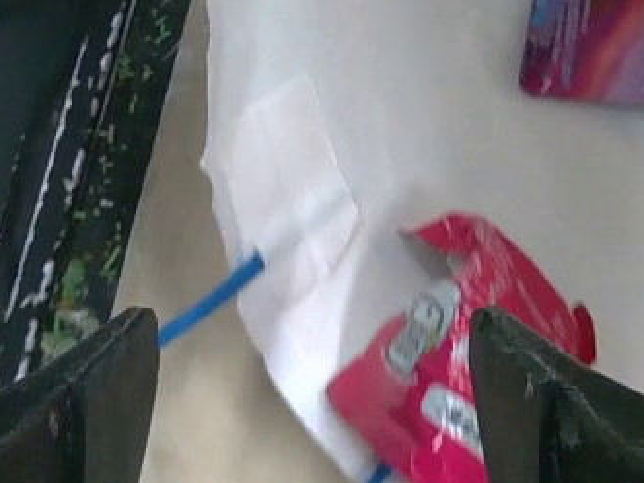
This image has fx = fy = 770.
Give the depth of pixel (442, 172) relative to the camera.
That's 0.275 meters.

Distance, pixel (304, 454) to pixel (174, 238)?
0.085 meters or so.

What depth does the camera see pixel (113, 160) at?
About 0.258 meters from the camera.

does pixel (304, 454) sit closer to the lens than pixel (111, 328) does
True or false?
False

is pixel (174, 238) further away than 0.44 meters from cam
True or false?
False

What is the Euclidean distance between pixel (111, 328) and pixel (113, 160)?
Just about 0.141 meters.

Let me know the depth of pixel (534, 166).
Depth: 0.285 meters.

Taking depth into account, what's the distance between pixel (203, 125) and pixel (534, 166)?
approx 0.123 meters

